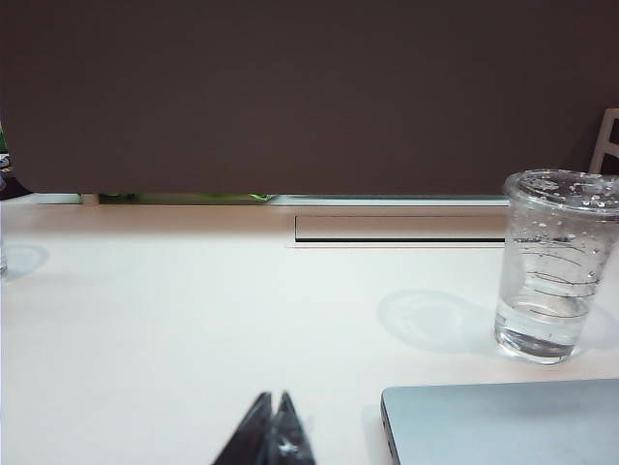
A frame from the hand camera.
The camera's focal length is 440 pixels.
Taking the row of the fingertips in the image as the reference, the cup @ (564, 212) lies above it.
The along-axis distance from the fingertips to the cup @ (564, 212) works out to 21.5 cm.
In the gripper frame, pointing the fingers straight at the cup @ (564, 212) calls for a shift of 18.0 cm to the right and 5.8 cm down.
